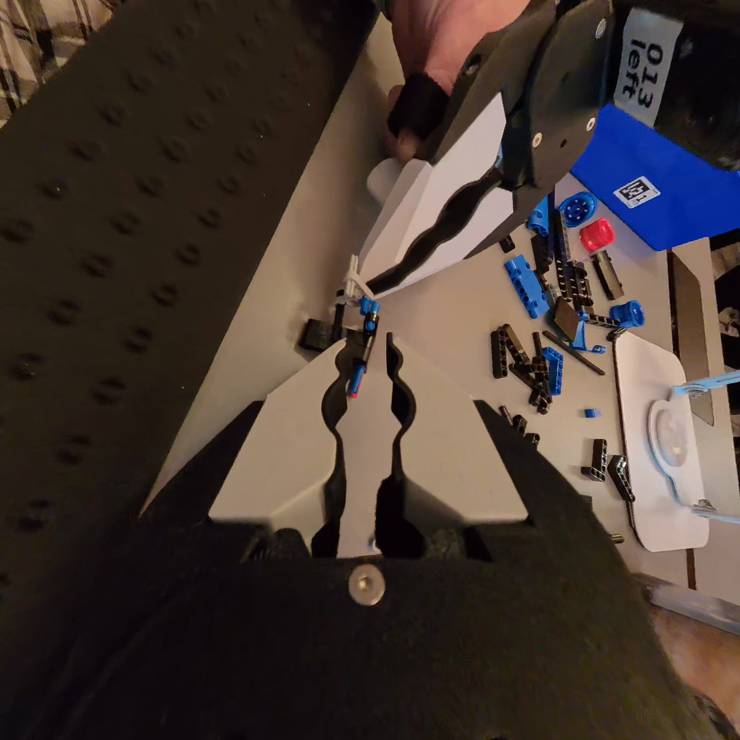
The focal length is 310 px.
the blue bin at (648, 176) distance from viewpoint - 35 centimeters
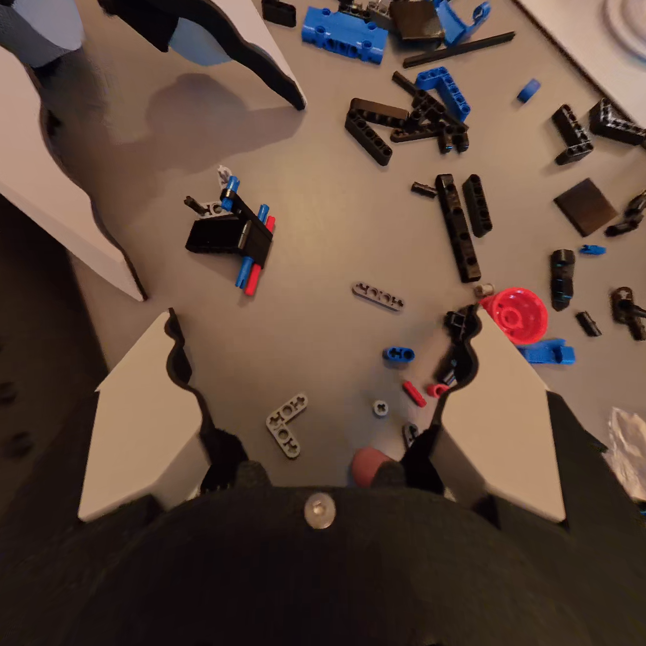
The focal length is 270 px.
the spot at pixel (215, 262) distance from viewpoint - 15 centimeters
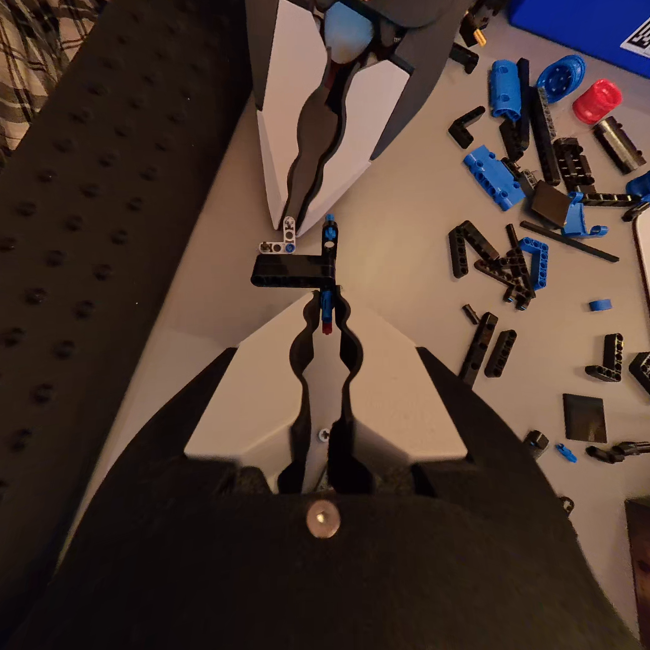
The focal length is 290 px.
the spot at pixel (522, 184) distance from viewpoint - 24 centimeters
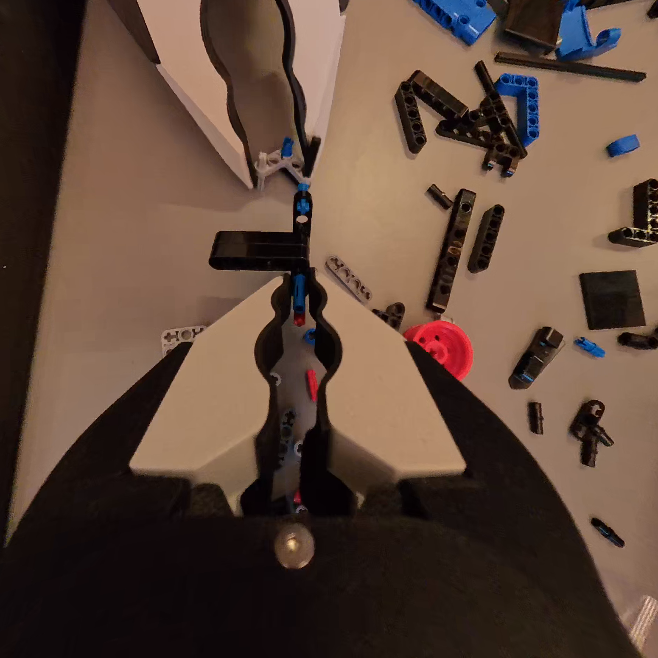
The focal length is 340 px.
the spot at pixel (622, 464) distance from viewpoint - 20 centimeters
